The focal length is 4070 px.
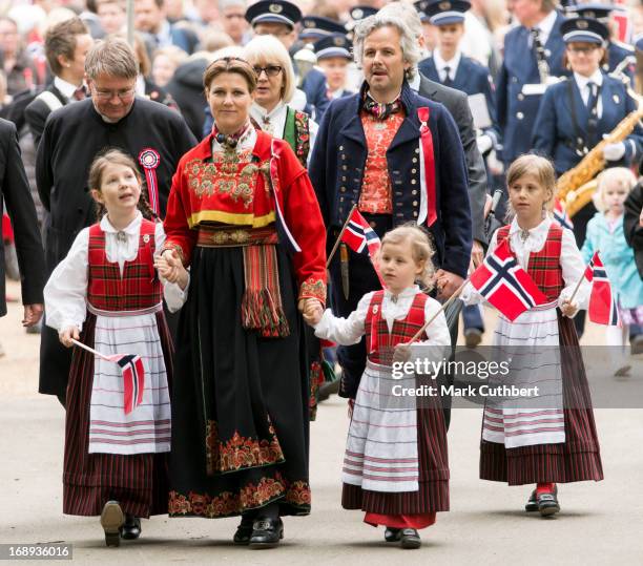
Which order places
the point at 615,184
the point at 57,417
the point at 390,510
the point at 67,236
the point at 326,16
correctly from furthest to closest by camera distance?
the point at 326,16, the point at 615,184, the point at 57,417, the point at 67,236, the point at 390,510

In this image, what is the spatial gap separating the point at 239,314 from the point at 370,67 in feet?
5.85

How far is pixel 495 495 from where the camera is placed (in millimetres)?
18562

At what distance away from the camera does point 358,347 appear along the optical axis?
57.5ft

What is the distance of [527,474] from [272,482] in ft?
5.58

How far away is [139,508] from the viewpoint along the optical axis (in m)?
16.3

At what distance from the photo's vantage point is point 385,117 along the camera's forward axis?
17.5m

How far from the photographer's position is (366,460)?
16094 millimetres

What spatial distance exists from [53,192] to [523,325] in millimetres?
2594

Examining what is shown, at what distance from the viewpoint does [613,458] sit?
20.2 m

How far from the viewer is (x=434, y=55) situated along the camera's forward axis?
28031 mm

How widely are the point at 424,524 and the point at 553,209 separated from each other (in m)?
2.57

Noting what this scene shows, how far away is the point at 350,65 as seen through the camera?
33250 mm

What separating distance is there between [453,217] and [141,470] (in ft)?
6.87

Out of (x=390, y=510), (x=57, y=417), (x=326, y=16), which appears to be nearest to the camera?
(x=390, y=510)

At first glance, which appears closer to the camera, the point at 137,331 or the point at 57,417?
the point at 137,331

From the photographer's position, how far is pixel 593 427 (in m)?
17.5

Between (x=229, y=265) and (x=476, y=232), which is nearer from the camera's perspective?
(x=229, y=265)

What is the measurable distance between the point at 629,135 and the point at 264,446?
14.1 metres

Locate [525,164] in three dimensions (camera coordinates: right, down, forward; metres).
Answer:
(0.89, -0.52, 17.69)

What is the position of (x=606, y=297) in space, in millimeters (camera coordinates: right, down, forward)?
(1221, 63, 17422)

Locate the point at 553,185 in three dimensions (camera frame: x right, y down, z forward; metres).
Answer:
(1.01, -0.43, 17.83)

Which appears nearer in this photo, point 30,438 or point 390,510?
point 390,510
